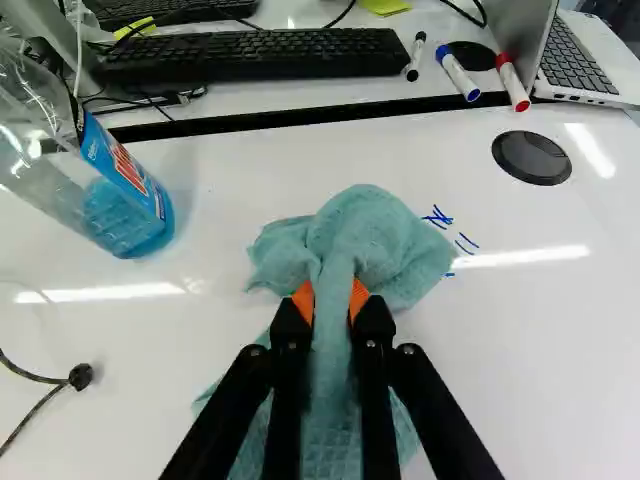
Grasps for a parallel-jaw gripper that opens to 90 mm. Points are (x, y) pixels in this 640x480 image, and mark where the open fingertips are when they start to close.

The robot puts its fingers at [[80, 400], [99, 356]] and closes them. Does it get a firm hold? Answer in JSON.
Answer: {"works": true}

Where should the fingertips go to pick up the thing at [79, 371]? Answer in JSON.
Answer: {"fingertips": [[74, 426], [98, 333]]}

